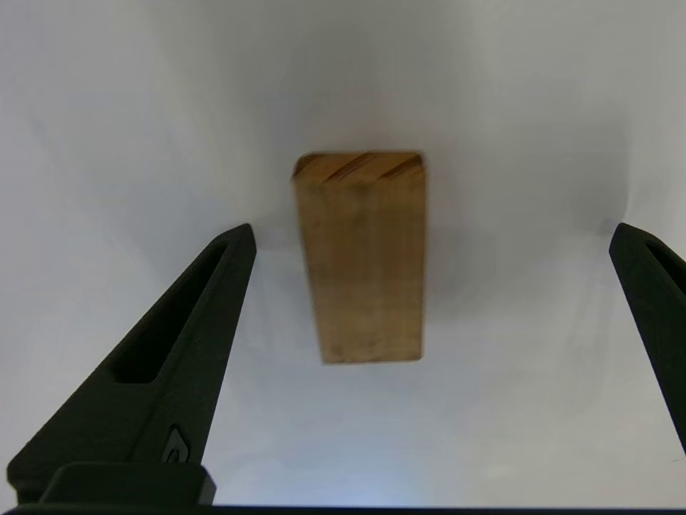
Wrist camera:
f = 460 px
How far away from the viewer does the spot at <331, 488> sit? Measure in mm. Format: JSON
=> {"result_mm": 253}
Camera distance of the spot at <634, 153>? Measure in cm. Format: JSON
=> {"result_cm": 14}
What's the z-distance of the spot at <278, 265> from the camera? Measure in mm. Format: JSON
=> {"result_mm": 169}
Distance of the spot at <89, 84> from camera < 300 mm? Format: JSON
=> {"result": true}
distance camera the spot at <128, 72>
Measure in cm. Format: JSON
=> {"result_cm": 14}
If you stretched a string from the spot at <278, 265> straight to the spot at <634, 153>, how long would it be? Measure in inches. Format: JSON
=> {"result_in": 5}
